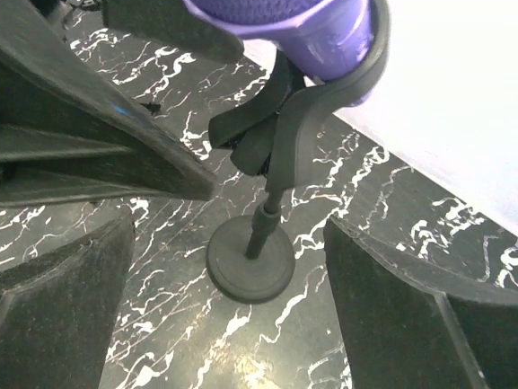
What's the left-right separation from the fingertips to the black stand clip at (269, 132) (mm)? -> Looks like 19 millimeters right.
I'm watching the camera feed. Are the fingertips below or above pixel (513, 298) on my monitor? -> The fingertips appear above pixel (513, 298) in the photo.
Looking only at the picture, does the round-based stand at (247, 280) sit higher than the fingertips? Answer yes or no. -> No.
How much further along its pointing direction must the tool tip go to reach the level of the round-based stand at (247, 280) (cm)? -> 9 centimeters along the approach axis.
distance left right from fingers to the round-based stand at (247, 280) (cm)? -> My estimate is 2 centimeters right.
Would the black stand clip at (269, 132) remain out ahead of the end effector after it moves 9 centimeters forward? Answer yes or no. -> no
